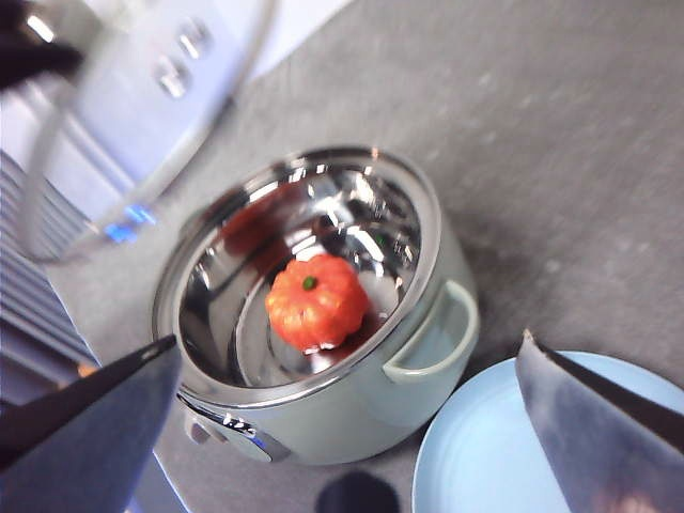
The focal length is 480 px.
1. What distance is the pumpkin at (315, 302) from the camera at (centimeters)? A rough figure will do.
I'd estimate 36 centimeters.
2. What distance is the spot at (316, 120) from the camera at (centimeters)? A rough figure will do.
I'd estimate 71 centimeters.
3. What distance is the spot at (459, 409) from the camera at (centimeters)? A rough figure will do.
I'd estimate 36 centimeters.
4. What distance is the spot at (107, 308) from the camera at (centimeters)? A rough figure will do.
I'd estimate 63 centimeters.
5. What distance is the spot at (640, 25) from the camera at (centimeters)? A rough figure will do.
I'd estimate 56 centimeters.
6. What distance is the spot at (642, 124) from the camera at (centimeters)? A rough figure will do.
I'd estimate 47 centimeters.
